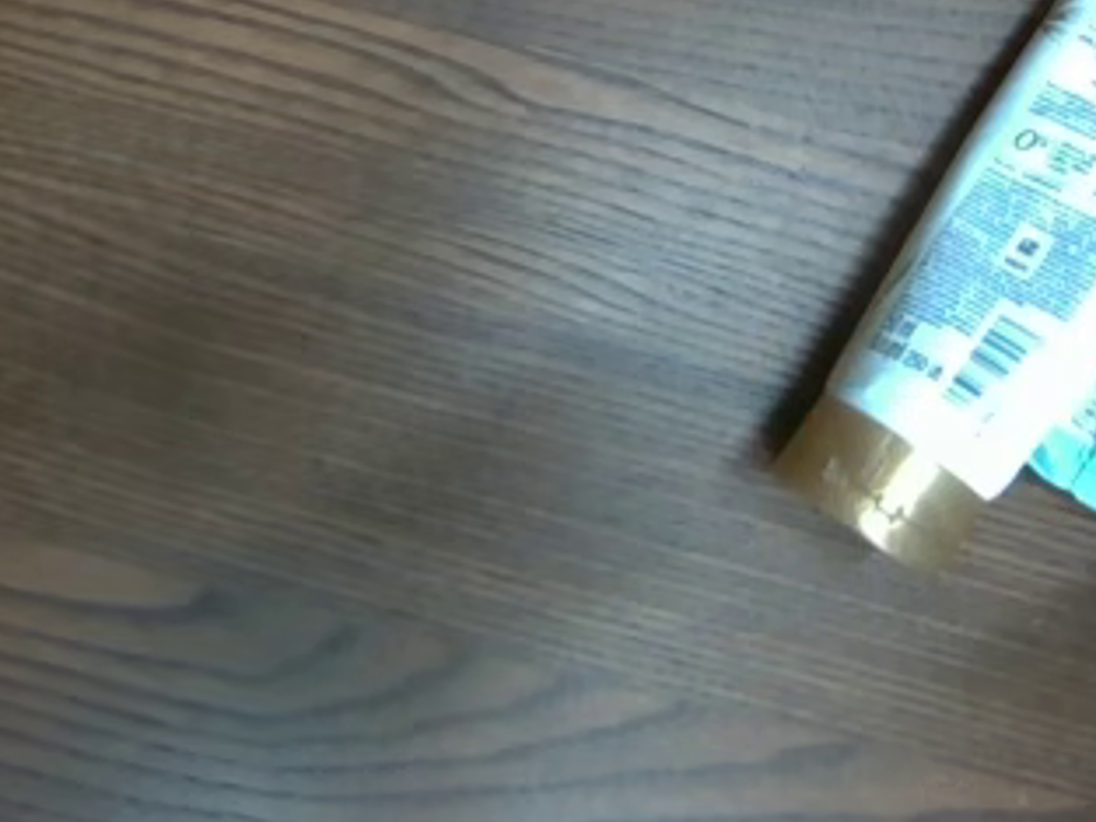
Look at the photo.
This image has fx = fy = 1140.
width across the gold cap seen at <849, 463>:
2.3 cm.
